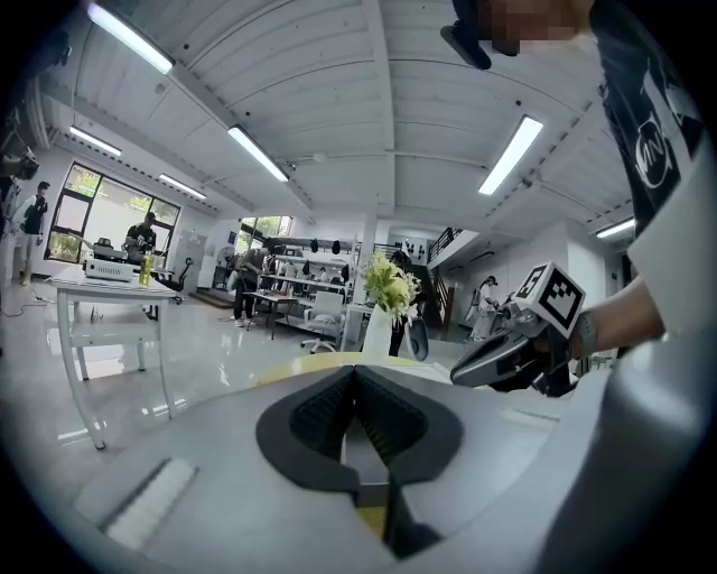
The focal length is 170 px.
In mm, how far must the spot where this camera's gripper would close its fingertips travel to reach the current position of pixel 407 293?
355

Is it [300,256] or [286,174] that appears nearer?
[286,174]

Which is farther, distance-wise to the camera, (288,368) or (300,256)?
(300,256)

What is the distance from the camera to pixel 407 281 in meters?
0.455

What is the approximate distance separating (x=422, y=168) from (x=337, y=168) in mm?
1398

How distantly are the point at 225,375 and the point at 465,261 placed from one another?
6.248 meters

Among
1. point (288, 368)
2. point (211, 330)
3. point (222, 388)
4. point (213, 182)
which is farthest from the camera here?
point (213, 182)

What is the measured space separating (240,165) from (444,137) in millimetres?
3441

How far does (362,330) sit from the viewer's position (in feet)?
12.546

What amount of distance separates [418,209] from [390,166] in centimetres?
157.3

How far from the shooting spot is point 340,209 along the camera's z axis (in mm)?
3721

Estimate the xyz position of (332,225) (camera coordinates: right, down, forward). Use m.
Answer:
(-0.606, -1.655, 4.635)

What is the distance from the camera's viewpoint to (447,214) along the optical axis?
3214 millimetres

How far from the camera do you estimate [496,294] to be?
394.5cm

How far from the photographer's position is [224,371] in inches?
54.17

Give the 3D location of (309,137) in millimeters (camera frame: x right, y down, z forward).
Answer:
(-612, -2061, 1890)

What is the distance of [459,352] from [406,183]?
11.671 ft

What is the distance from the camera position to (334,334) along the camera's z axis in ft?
9.164

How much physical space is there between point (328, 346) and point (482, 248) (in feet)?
16.483

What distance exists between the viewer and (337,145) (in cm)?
201.6

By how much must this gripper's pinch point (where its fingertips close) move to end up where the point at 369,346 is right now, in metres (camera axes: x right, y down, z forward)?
(0.034, 0.116, 0.327)

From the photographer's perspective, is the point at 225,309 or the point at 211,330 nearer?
the point at 211,330

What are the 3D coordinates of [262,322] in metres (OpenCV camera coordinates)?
(-1.872, 0.793, 3.200)

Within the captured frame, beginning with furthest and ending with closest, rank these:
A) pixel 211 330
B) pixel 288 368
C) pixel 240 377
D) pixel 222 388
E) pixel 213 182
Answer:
pixel 213 182 → pixel 211 330 → pixel 240 377 → pixel 222 388 → pixel 288 368

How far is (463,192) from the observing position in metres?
2.455

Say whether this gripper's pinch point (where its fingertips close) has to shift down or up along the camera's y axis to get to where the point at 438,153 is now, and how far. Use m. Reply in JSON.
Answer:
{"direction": "up", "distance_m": 1.836}

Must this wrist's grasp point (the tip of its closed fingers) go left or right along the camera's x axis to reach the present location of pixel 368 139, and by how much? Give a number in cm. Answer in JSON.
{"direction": "right", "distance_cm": 18.7}
